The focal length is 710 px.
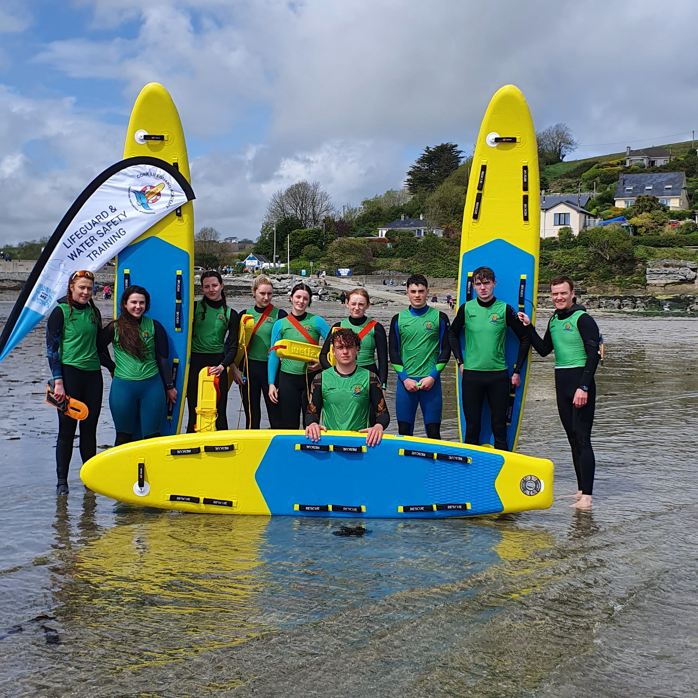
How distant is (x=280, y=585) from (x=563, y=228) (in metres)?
45.6

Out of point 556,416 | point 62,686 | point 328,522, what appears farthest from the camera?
point 556,416

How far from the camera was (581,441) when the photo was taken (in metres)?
4.60

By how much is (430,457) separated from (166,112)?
11.8 ft

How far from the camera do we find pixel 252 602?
10.3ft

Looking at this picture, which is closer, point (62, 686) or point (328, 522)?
point (62, 686)

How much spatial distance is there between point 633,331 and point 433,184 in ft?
166

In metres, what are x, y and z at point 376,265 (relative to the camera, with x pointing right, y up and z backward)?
(1.81, 5.59, -47.06)

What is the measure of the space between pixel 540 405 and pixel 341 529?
4896 mm

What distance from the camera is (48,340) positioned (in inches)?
180

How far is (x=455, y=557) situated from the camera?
373 cm

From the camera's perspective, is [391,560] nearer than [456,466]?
Yes

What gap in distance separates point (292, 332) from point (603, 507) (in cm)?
237

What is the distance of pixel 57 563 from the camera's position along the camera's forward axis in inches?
141

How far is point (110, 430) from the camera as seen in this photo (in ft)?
22.7

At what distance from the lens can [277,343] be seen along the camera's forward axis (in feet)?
16.1

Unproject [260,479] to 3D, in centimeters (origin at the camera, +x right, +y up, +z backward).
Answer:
(-56, -82, -444)

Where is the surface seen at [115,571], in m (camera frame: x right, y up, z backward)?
(-1.15, -1.10, -3.47)

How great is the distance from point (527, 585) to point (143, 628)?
67.8 inches

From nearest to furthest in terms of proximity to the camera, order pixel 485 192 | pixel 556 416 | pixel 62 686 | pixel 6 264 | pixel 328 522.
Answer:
pixel 62 686, pixel 328 522, pixel 485 192, pixel 556 416, pixel 6 264

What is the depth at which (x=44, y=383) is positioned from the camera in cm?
976

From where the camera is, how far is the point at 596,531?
4094 millimetres

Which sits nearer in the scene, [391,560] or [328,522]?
[391,560]
